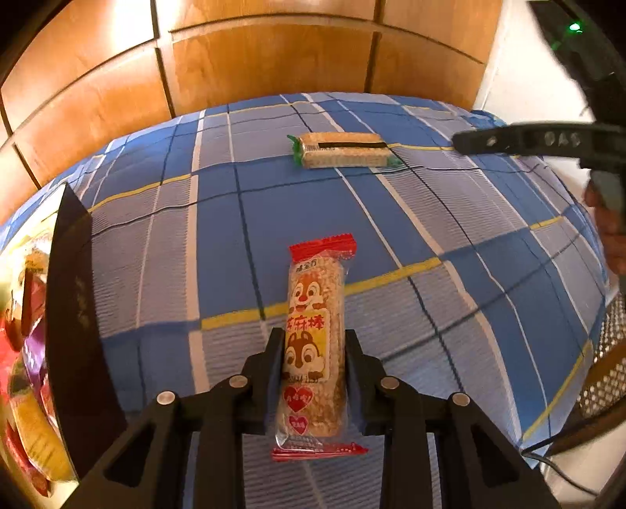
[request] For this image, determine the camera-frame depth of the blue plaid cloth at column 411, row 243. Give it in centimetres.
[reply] 17
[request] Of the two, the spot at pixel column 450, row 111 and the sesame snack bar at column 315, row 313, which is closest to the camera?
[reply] sesame snack bar at column 315, row 313
